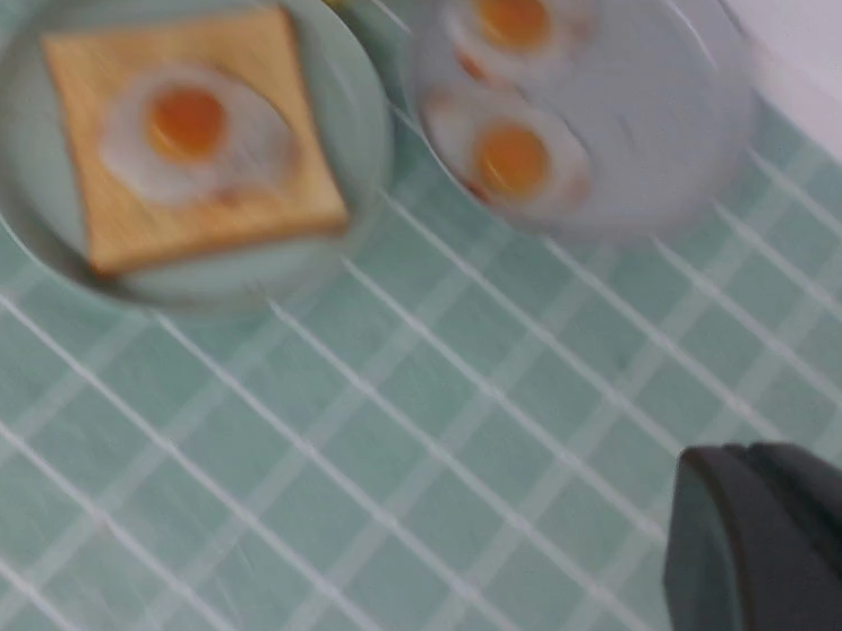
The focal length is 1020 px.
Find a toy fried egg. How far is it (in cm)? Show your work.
Location: (195, 135)
Endpoints: (99, 151), (277, 113)
Span in the image = √((277 - 99)² + (151 - 113)²) = 182 px
True span ≈ 8.3 cm
Distance = focal length · true span / span in the image = 1020 · 8.3 / 182 = 46.5 cm
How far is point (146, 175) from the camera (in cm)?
45.3
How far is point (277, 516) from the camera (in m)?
0.450
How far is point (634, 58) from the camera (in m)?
0.549
